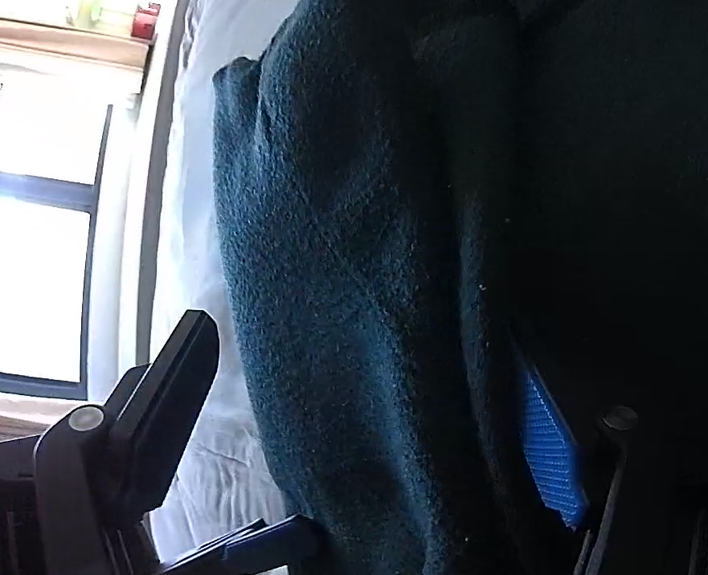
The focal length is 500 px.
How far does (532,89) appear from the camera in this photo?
0.482 ft

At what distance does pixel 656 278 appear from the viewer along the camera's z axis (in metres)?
0.107

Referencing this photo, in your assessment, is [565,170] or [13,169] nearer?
[565,170]

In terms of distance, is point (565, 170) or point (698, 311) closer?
point (698, 311)

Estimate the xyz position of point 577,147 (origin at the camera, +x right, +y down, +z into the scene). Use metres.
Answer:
(0.066, -0.039, 0.131)

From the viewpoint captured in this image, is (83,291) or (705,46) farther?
(83,291)

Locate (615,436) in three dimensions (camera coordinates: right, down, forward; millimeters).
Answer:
(44, 28, 75)

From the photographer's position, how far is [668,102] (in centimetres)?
10.3

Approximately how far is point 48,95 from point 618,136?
3044 mm

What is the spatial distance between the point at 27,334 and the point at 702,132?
2871mm

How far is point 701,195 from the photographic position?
0.096 meters

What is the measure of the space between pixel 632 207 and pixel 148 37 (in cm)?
280.2

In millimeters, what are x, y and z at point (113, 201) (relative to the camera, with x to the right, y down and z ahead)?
(-1305, -425, 2456)

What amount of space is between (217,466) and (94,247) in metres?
2.353

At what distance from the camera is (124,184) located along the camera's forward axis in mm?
2475

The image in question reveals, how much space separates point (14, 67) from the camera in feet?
6.785

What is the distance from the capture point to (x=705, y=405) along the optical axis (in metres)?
0.090

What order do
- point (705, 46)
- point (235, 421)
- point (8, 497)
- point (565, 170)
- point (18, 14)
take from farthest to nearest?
point (18, 14)
point (235, 421)
point (565, 170)
point (705, 46)
point (8, 497)

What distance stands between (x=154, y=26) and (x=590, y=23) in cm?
269.1

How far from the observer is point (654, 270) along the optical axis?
107mm

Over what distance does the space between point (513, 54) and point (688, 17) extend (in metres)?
0.065

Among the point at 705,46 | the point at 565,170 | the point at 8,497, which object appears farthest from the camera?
the point at 565,170

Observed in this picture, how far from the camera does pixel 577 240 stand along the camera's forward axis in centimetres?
13.1
